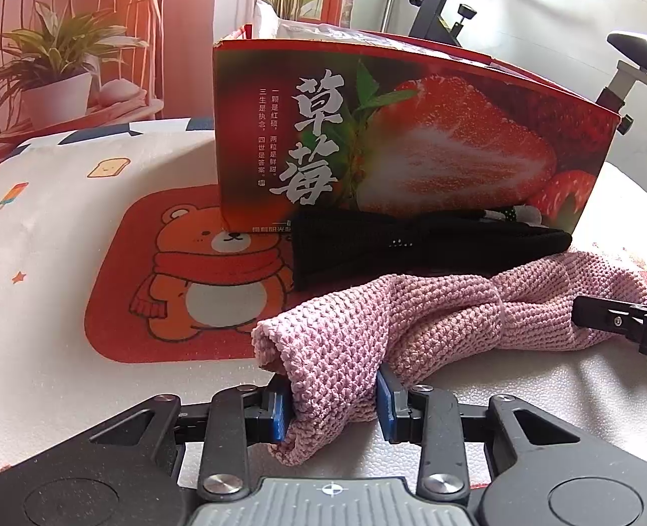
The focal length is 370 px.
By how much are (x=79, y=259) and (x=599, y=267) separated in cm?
35.7

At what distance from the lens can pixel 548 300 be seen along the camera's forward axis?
0.644 ft

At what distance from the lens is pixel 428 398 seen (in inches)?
3.80

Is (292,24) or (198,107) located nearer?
(292,24)

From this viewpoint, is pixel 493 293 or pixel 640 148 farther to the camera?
pixel 640 148

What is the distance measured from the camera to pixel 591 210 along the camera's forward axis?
1.197 ft

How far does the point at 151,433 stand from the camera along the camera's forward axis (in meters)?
0.07

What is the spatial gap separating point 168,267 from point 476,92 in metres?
0.22

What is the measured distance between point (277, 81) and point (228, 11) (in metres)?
0.64

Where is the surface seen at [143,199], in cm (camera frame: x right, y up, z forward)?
(-15.1, 5.4, 28.5)

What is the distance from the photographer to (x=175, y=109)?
27.70 inches

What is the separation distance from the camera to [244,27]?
0.33 m

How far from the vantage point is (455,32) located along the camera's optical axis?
0.89 m

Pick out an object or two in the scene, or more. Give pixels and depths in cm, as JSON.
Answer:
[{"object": "worktop", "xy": [40, 246], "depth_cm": 22.7}, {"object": "strawberry box", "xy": [390, 146], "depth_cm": 22.4}]

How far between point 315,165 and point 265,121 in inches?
1.66

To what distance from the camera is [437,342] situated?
0.523ft

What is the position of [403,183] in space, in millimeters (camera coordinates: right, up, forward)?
(53, 53, 242)

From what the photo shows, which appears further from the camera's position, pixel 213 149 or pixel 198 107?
pixel 198 107
